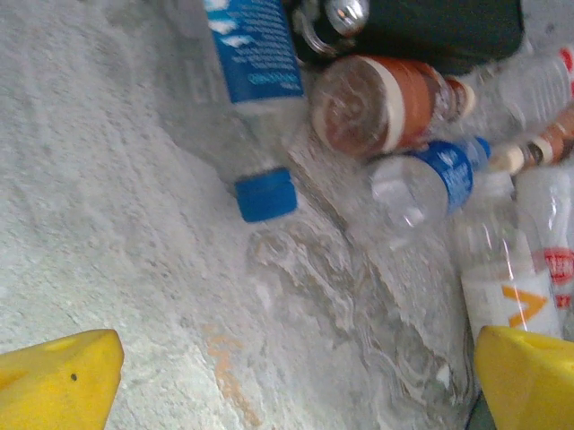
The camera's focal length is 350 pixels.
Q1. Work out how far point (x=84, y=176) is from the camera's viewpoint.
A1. 16.3 cm

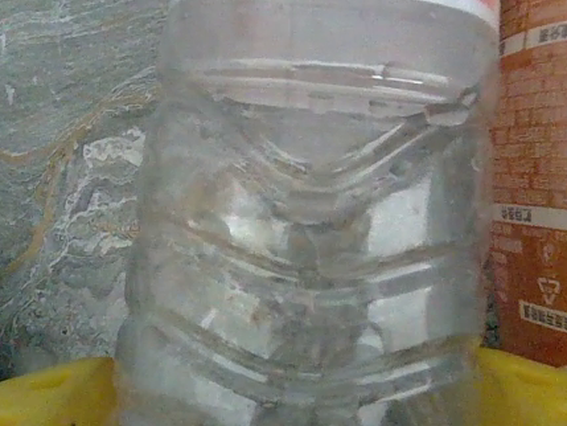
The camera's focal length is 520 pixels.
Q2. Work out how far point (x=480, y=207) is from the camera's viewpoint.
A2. 9.1 cm

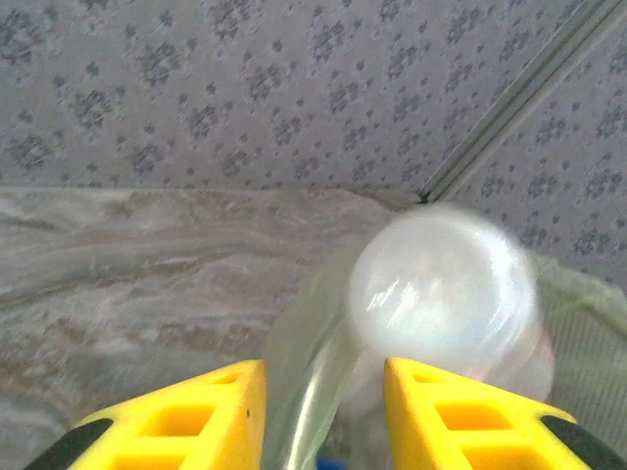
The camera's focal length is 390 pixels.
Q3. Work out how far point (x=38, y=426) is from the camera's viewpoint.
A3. 30.2 cm

